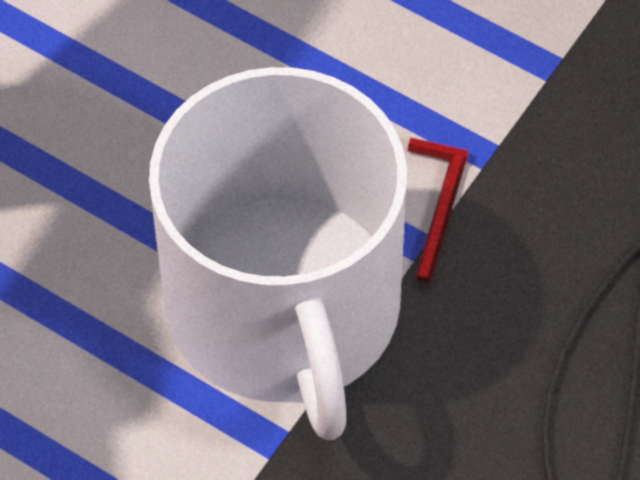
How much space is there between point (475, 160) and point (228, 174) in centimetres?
10.2

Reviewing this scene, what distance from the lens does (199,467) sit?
0.872m

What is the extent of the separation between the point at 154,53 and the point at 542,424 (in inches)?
8.74

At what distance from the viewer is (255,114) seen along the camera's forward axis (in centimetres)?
87.4

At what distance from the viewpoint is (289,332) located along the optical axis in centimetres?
83.9

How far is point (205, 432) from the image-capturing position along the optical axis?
879mm

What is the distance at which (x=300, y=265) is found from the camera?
0.910 metres

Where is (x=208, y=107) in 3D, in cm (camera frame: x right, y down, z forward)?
(-4.0, -4.7, 85.7)

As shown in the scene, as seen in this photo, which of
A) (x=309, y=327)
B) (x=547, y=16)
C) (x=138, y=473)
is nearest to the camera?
(x=309, y=327)

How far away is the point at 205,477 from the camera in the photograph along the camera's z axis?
0.870 meters

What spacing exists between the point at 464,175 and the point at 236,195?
90 millimetres

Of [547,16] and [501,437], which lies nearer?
[501,437]

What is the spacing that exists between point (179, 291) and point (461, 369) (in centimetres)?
11.4

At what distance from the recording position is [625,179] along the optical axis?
3.068ft

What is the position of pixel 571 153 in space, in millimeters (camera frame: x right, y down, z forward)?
(98, -34, 941)

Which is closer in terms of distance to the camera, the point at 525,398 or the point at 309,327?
the point at 309,327

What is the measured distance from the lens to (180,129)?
850 mm
